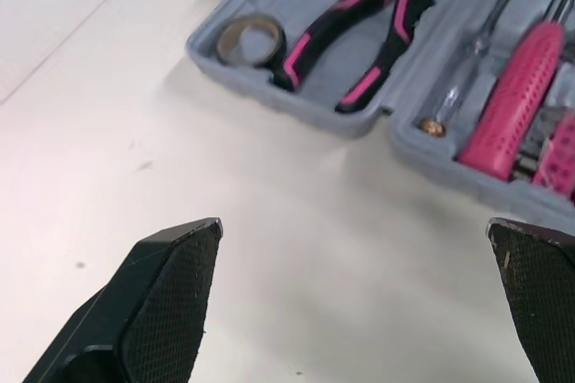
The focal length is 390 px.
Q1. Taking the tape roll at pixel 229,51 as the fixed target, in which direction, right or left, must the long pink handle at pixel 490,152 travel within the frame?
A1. left

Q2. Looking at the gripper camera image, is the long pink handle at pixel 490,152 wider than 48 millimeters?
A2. no

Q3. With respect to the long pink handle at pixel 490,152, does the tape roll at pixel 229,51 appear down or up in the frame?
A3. up

